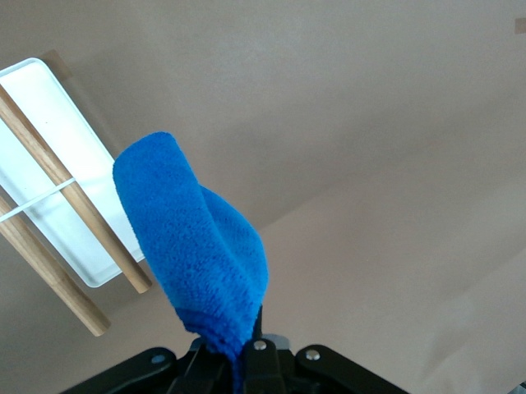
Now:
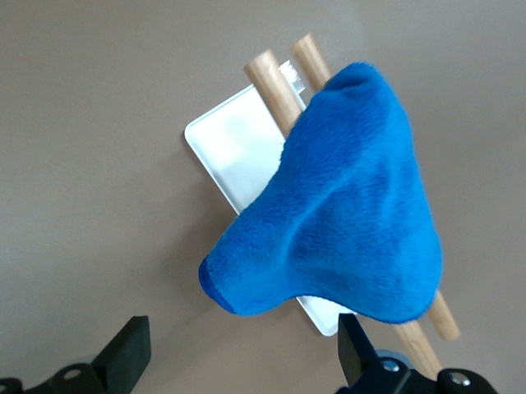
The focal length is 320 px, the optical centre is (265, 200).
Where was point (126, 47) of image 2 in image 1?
out of view
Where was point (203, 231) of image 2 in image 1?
out of view
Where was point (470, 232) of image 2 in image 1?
[249, 213]
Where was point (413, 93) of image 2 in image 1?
[189, 86]
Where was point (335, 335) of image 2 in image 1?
[107, 288]
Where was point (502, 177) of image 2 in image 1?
[286, 167]
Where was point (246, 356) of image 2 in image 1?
[15, 298]
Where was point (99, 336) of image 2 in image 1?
out of view
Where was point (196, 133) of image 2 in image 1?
out of view
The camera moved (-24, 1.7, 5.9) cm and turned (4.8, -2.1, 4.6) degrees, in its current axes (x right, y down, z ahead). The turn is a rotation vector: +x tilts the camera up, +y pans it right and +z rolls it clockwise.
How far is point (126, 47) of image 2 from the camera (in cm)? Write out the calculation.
Match in image 1: out of view, so can't triangulate
Depth ≈ 24.9 cm
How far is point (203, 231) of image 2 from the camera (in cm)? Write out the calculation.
Match in image 1: out of view, so can't triangulate
Depth ≈ 27.6 cm
